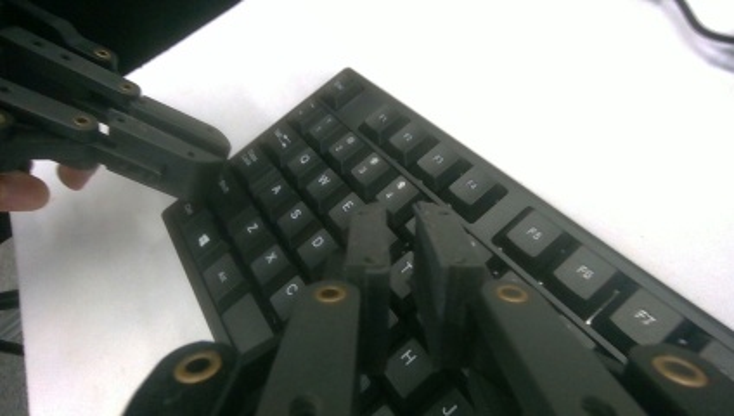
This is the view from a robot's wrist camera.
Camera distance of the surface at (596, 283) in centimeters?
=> 11.2
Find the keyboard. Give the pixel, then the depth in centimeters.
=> (286, 208), 16.6 centimeters
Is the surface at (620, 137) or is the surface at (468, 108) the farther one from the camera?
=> surface at (468, 108)
